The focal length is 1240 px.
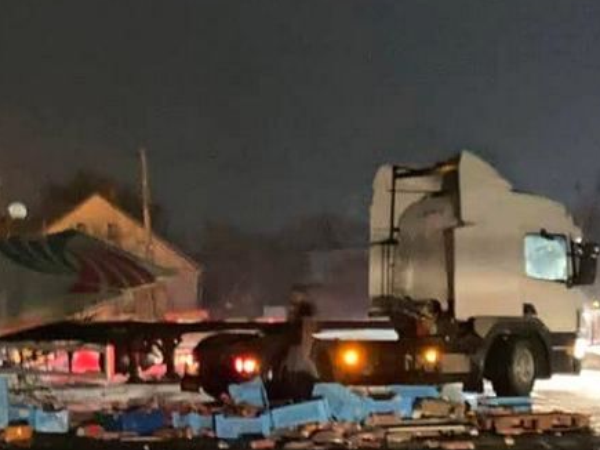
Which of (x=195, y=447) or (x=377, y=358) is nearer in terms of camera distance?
(x=195, y=447)

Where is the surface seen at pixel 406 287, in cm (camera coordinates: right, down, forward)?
(176, 105, 2077)

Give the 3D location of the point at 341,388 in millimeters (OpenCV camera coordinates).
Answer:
(531, 2121, 16046)

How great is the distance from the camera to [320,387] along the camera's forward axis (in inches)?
633

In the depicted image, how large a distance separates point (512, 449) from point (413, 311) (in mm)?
5717

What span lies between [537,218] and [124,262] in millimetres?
6788

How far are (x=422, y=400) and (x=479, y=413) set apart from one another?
31.2 inches

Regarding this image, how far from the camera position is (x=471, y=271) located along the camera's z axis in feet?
63.9

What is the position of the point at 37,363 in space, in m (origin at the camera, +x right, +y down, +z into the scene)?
(-5.52, 2.92, 25.74)

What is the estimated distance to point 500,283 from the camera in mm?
19572

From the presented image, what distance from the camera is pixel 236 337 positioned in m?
18.4

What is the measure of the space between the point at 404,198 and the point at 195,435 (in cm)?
769

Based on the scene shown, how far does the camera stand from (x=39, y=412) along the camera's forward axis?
15767 mm

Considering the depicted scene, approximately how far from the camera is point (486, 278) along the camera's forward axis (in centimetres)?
1950

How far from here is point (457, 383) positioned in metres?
18.5

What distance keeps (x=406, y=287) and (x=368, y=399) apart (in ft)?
15.7

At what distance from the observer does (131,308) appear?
3713 centimetres

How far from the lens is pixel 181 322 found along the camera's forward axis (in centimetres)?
1943

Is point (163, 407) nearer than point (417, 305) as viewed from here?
Yes

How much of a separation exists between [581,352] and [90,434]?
10.5 meters
